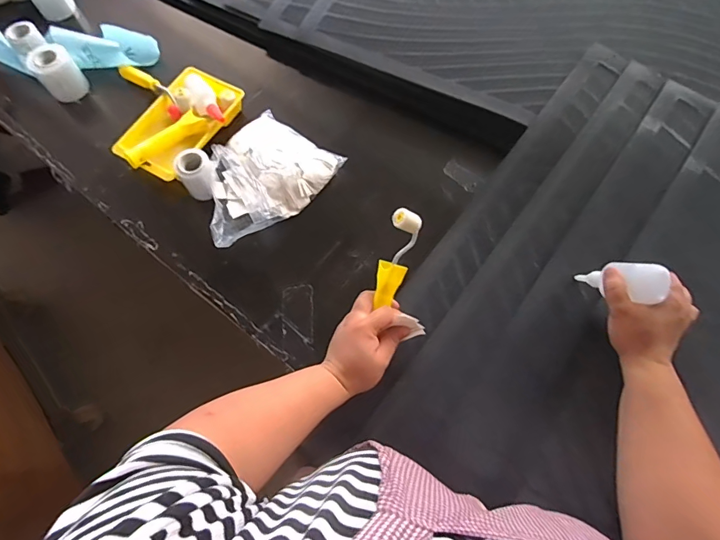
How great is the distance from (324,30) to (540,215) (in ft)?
1.654

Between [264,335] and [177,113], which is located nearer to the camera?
[264,335]

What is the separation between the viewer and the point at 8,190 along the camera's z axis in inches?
65.88

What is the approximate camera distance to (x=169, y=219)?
650 mm

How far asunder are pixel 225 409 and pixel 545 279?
0.468m

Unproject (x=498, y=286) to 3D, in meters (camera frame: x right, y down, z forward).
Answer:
(0.204, 0.024, 0.612)

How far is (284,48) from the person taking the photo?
787 mm

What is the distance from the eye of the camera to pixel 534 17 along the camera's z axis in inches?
29.16

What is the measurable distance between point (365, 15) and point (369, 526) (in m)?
0.809

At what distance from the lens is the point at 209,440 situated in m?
0.361

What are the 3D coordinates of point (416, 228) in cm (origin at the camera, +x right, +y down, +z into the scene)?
(7.5, -5.5, 55.4)

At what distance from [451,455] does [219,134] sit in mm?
626

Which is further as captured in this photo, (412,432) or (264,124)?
(264,124)

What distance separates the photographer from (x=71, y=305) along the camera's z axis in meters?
1.448

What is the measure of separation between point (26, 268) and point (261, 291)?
1.302 metres

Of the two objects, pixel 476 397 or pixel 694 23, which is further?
pixel 694 23

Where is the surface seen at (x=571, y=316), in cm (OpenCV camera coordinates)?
(29.6, 6.6, 58.5)

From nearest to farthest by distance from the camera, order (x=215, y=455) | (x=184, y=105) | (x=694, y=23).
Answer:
1. (x=215, y=455)
2. (x=184, y=105)
3. (x=694, y=23)

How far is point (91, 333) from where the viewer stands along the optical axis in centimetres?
146.3

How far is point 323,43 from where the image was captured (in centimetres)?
75.6

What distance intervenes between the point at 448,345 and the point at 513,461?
158 millimetres

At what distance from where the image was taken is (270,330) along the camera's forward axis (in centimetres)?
58.7

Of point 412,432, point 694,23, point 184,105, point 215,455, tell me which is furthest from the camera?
point 694,23
